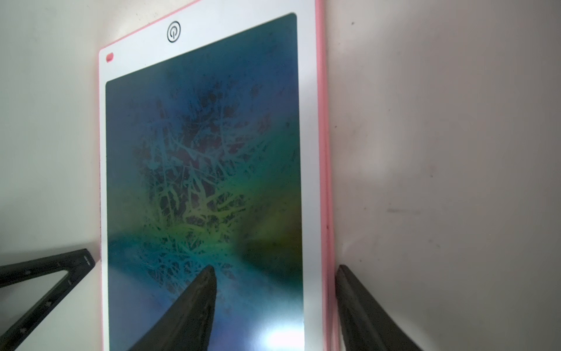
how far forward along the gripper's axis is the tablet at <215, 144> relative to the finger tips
4.5 centimeters.
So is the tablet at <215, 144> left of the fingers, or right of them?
Left.
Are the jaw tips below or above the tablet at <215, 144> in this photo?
Below.
